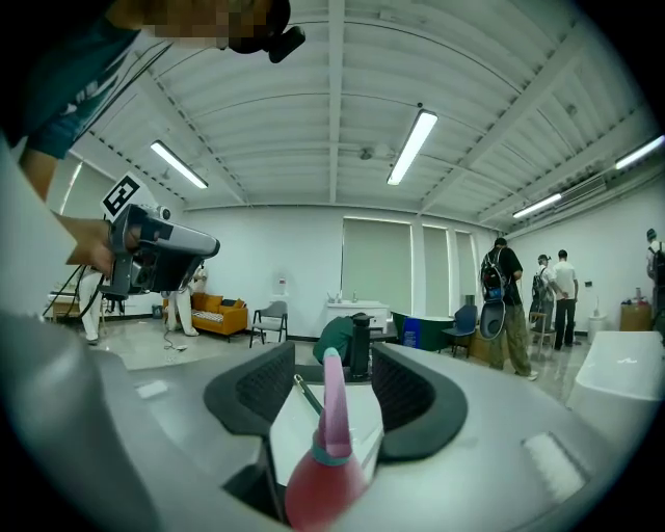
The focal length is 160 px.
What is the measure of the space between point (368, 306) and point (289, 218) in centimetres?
239.7

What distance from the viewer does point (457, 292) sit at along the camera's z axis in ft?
10.250

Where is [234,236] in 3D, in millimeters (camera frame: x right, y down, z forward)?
(-2212, -665, 3186)

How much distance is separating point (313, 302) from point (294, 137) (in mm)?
2790

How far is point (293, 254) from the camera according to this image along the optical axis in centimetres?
315.7

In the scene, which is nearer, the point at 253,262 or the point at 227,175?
the point at 227,175

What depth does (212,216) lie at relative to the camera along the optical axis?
3.241 metres

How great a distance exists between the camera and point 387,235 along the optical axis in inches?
131.35

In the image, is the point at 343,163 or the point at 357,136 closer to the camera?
the point at 357,136

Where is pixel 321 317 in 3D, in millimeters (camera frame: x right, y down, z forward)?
(-211, 1018, 3001)

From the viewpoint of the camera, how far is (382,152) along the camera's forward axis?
1.621m

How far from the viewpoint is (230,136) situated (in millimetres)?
1582

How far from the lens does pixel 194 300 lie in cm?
279.6

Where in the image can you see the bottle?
(324, 480)

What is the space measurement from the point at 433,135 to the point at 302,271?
3106 mm

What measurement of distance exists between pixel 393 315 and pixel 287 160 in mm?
3327

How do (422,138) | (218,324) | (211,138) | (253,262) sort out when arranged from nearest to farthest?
(422,138) → (211,138) → (218,324) → (253,262)

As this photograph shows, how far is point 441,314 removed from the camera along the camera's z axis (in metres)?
3.174
